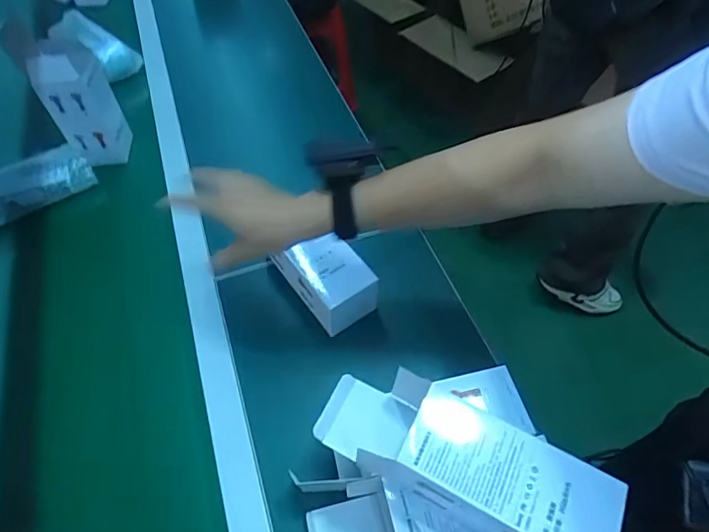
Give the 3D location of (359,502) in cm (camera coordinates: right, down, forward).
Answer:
(0.5, 23.9, 48.3)

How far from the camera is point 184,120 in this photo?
112.9cm

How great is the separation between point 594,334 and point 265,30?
1.20m

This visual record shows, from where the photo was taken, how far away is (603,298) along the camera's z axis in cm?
140.2

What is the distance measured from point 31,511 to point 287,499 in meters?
0.28

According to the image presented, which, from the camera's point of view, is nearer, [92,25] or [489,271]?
[92,25]

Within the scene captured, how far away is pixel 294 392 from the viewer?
1.858 ft

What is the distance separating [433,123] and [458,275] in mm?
507

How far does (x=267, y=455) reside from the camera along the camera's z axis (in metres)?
0.52

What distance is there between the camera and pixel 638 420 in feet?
4.14

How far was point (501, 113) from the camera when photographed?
150.7 cm

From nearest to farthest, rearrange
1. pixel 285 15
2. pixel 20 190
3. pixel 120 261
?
1. pixel 20 190
2. pixel 120 261
3. pixel 285 15

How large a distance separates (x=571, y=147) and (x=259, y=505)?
457 mm

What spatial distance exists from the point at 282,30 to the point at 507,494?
2.978 ft

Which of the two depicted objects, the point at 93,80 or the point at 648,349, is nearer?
the point at 93,80

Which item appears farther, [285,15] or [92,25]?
[285,15]

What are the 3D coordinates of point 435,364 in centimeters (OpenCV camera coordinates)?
(9.7, 11.8, 56.9)

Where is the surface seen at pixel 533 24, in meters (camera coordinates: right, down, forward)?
(0.472, -0.640, 1.230)

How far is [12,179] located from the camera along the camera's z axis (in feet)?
2.05

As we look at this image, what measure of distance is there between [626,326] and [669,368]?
14.6 cm

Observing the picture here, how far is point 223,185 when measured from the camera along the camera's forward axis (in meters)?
0.48

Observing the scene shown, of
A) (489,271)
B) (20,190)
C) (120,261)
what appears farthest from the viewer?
(489,271)

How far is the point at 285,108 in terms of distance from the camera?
1.25 m
